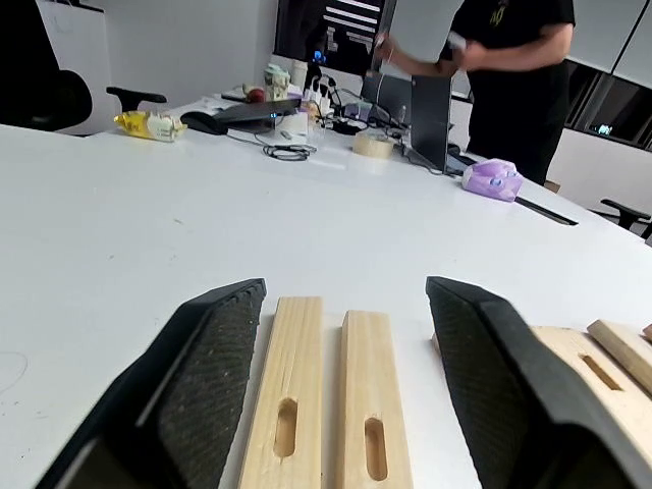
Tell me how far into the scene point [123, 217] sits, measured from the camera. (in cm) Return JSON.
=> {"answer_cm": 31.6}
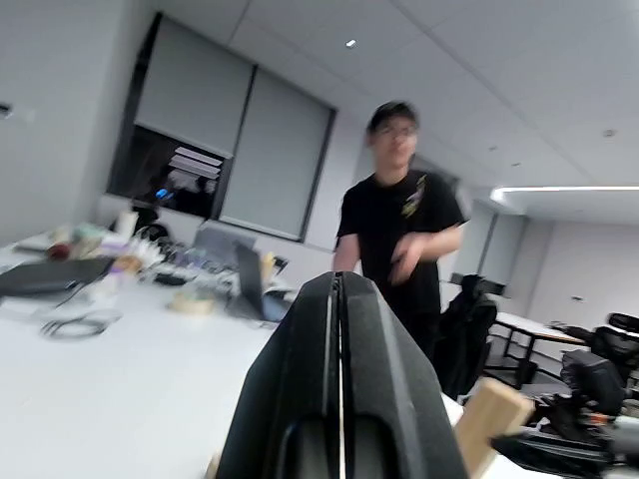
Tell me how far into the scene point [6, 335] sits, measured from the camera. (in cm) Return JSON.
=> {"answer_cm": 51.8}
